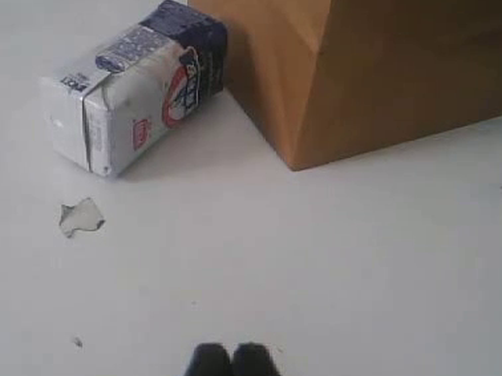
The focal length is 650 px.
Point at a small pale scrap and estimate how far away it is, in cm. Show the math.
Position in the image: (83, 217)
Endpoints: (59, 223), (100, 211)
Span in pixels = √((100 - 59)² + (223 - 211)²) = 43 px
True span ≈ 2.0 cm
Distance = focal length · true span / span in pixels = 650 · 2.0 / 43 = 30.2 cm
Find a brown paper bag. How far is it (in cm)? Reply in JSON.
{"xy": [377, 37], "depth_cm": 30.4}
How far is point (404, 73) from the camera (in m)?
0.330
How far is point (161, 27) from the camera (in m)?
0.342
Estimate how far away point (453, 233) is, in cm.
32.9
